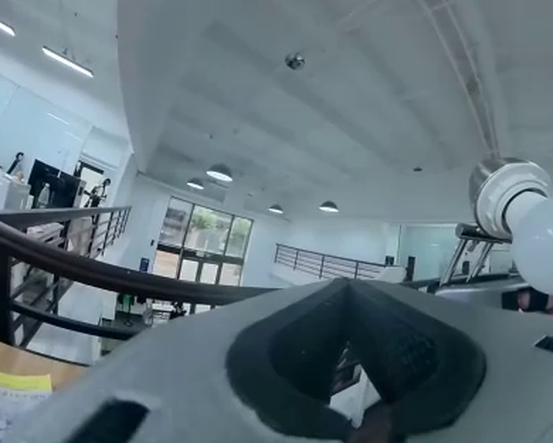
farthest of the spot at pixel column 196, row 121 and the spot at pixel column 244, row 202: spot at pixel column 244, row 202
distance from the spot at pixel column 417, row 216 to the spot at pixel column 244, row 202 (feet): 18.7
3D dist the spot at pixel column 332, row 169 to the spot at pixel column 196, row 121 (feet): 13.3
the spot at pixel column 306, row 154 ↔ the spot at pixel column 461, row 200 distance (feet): 14.1
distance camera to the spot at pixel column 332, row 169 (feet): 20.4
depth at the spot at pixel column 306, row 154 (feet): 18.3
